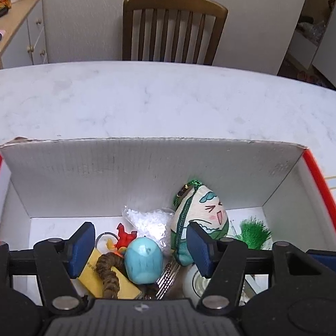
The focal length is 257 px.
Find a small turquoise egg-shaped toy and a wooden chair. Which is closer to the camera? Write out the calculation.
Small turquoise egg-shaped toy: pixel (143, 263), depth ≈ 18.9 cm
Wooden chair: pixel (177, 0), depth ≈ 86.5 cm
Depths: 18.9 < 86.5
Closer to the camera: small turquoise egg-shaped toy
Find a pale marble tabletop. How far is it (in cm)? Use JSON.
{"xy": [143, 100], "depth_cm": 40.1}
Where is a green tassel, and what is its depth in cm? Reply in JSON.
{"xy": [253, 233], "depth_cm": 26.1}
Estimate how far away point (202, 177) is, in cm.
23.1
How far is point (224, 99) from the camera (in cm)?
42.8
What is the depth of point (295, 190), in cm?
22.5
